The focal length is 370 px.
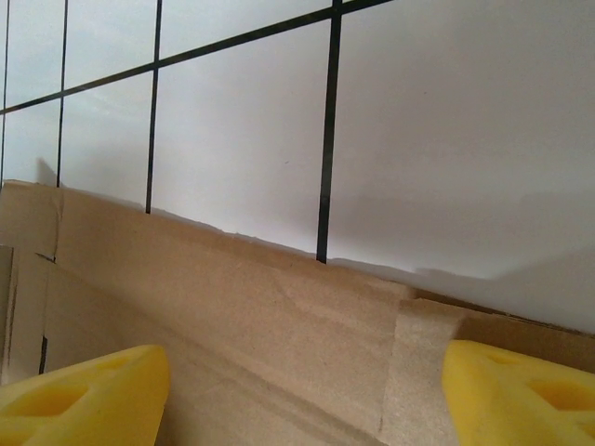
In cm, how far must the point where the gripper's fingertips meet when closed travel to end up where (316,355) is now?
3.3

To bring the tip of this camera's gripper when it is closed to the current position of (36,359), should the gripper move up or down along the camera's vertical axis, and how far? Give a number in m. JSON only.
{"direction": "down", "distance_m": 0.056}

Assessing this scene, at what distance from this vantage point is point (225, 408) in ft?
0.485

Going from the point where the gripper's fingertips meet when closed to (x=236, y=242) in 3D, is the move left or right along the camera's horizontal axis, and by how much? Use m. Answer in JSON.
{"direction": "left", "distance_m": 0.026}

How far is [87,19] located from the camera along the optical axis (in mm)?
217

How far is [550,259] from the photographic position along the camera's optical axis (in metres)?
0.088

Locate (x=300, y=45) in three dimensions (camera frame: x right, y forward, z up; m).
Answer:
(0.001, 0.130, 0.064)

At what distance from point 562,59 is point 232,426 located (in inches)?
6.30

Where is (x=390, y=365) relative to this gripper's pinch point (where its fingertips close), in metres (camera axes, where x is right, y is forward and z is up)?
(0.026, 0.017, -0.007)

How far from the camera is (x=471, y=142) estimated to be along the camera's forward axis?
9.8 cm

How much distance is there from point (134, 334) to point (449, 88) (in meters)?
0.176

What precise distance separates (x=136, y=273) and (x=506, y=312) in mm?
162

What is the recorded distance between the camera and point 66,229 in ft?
0.745

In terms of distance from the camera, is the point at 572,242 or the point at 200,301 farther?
the point at 200,301

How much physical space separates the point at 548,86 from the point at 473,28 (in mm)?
26

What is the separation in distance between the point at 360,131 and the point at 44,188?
0.745 feet

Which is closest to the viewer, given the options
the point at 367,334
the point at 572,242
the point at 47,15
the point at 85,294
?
the point at 572,242

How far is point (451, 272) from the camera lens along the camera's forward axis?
101mm

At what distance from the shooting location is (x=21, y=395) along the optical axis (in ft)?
0.218

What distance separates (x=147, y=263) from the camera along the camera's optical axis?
179mm

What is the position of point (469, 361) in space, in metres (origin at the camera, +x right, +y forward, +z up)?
(0.038, 0.080, -0.030)

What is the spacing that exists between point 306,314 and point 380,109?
7.2 centimetres

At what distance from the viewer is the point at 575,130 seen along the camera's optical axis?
0.086 metres

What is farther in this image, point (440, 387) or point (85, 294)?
point (85, 294)

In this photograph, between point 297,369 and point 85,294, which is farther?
point 85,294

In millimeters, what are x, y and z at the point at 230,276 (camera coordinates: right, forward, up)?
(-27, 147, -20)

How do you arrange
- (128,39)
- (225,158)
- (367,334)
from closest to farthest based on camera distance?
(367,334)
(225,158)
(128,39)
